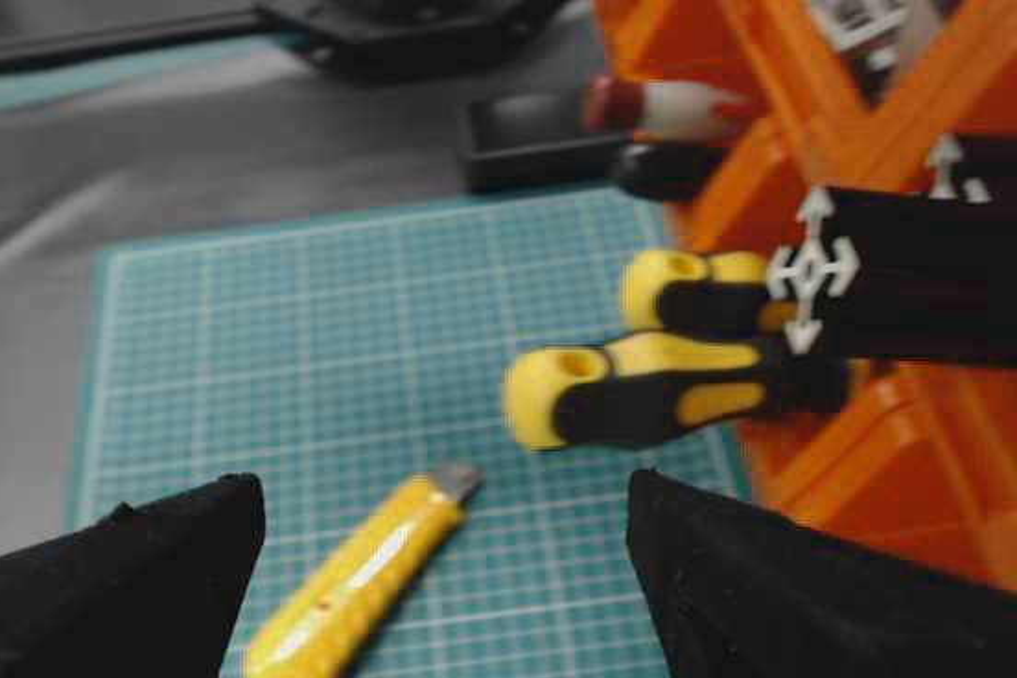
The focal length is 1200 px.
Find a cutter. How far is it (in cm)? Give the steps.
Position in the image: (356, 594)
Edges: (320, 564), (388, 614)
Apparent span = √((388 − 320)² + (614 − 564)²) = 84 px
Real span ≈ 3.4 cm
Distance from the camera = focal length × real span ÷ apparent span = 1200 × 3.4 ÷ 84 = 48.6 cm
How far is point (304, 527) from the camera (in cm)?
49.4
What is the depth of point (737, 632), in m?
0.117
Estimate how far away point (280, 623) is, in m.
0.454
